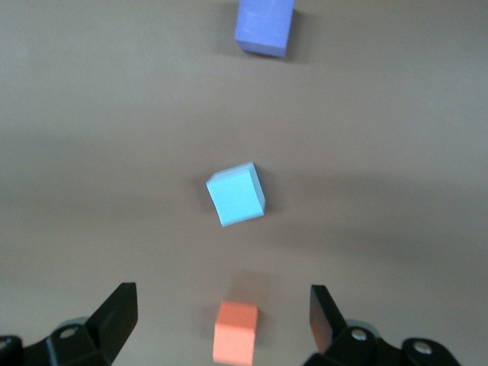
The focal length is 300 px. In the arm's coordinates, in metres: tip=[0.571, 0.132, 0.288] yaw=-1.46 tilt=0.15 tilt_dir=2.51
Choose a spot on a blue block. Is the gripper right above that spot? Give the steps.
Blue block: pixel (234, 187)
Going straight down, the gripper lands at: (253, 192)
Error right in the image ≈ -0.024 m
Error up in the image ≈ 0.007 m
Image right, in the arm's axes = (cos(yaw), sin(yaw)) = (cos(-1.46), sin(-1.46)) = (0.111, -0.994)
Image up, in the arm's axes = (-sin(yaw), cos(yaw)) = (0.994, 0.111)
Move = error right * image right + error up * image up = -0.024 * (0.111, -0.994) + 0.007 * (0.994, 0.111) = (0.004, 0.025) m
Target = tip + move = (0.571, 0.132) + (0.004, 0.025) = (0.575, 0.157) m
Length of the move = sqrt(0.004^2 + 0.025^2) = 0.025 m
Lined up (within 0.02 m)? 0.025 >= 0.02, so no
